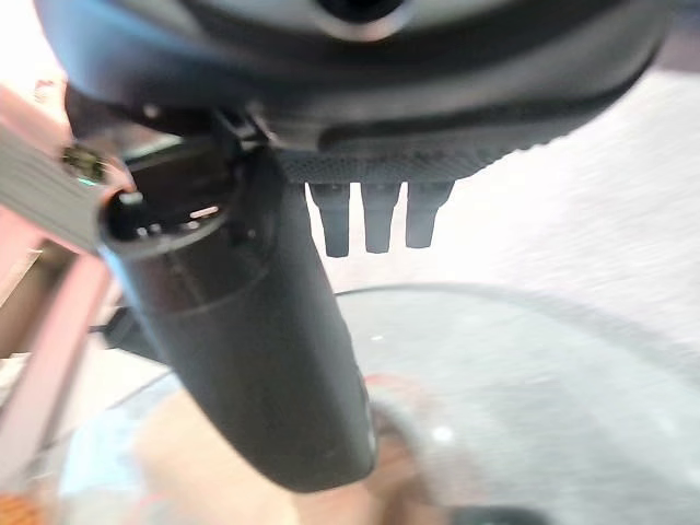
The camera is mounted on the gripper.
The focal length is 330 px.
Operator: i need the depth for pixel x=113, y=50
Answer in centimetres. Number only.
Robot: 4
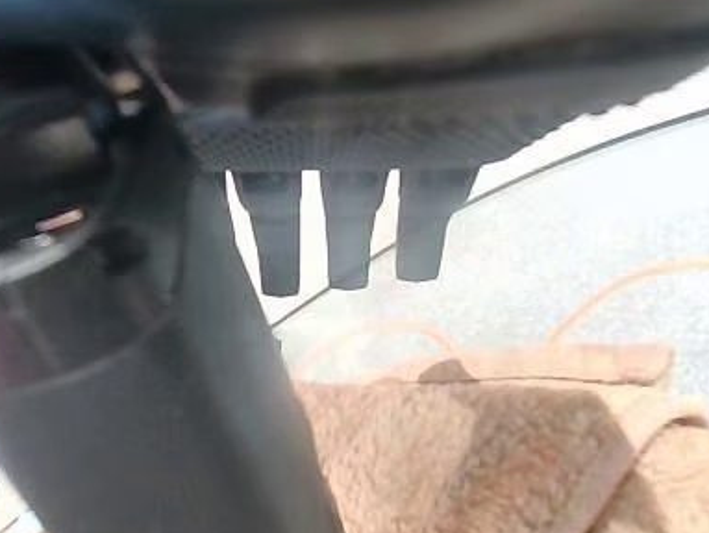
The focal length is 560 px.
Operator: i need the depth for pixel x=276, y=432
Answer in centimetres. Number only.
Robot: 8
